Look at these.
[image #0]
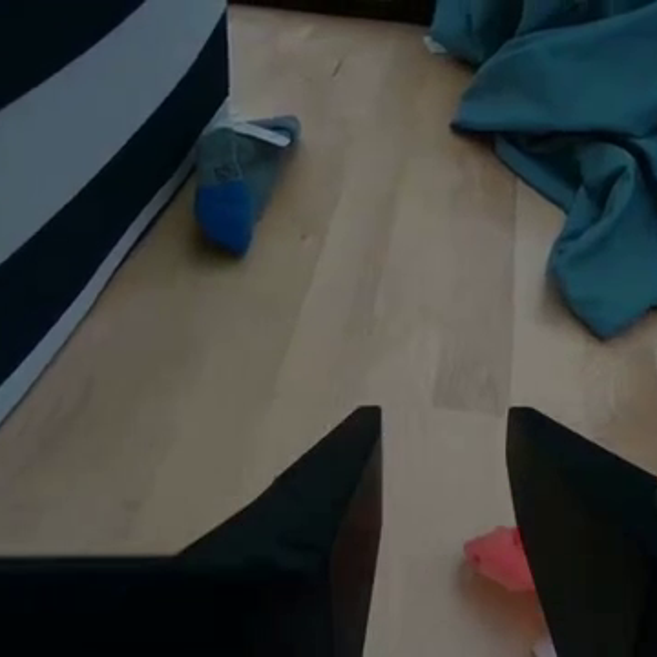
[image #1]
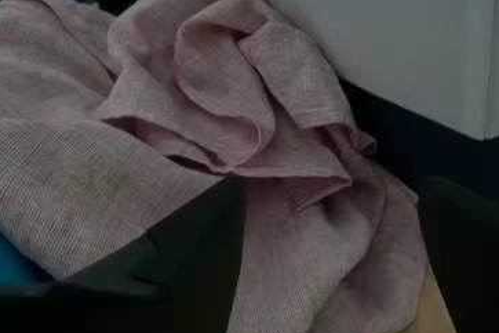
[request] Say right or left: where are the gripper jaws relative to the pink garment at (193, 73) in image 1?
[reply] right
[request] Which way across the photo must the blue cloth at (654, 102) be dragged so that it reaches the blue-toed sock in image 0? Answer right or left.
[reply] left
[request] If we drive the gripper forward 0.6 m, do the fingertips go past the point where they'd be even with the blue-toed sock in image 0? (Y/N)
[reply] Y
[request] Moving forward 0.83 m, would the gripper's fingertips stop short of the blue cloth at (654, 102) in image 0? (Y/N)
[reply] N
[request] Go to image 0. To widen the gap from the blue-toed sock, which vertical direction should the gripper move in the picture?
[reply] down
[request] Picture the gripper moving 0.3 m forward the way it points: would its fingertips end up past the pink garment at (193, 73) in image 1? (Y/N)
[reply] Y
